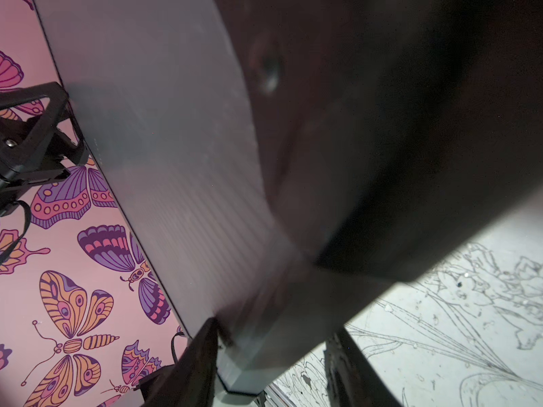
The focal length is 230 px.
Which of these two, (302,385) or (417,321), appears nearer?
(417,321)

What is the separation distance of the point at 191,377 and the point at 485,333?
13.9 cm

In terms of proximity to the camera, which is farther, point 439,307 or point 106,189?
point 106,189

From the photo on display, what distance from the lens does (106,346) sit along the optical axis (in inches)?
23.08

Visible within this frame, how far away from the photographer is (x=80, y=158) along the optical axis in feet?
0.945

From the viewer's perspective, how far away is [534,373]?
0.347 feet

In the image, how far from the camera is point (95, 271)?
0.549m

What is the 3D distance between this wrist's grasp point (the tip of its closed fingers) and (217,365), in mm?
39

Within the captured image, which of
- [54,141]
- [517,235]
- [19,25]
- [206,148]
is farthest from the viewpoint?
[19,25]

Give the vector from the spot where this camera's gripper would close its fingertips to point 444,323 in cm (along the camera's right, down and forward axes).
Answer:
(9.6, 1.3, 3.2)

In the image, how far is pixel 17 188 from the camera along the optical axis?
0.230 metres

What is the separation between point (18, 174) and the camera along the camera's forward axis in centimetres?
21.0

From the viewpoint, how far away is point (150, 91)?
0.065 meters

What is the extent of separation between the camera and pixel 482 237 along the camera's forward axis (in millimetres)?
103

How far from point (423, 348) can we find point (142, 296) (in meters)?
0.679

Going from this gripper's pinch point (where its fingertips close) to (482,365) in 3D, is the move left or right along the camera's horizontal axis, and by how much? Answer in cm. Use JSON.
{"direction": "right", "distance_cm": 11.0}

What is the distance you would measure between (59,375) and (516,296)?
0.805 metres

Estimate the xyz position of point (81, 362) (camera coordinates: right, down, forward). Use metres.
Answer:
(-0.457, 0.357, 0.554)

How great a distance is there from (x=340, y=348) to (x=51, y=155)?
35.1 cm

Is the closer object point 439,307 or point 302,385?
point 439,307

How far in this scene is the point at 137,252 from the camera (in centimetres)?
60.7

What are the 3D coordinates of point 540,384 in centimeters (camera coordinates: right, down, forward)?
(12.2, 7.7, 10.6)

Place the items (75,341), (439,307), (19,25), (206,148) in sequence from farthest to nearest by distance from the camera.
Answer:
1. (75,341)
2. (19,25)
3. (439,307)
4. (206,148)

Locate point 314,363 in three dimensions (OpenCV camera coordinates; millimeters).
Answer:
(45, 154, 239)

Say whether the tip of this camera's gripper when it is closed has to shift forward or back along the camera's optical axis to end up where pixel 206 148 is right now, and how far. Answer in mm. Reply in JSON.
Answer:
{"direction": "back", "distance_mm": 44}

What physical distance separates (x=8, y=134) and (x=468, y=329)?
1.207ft

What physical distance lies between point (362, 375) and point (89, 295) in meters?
0.684
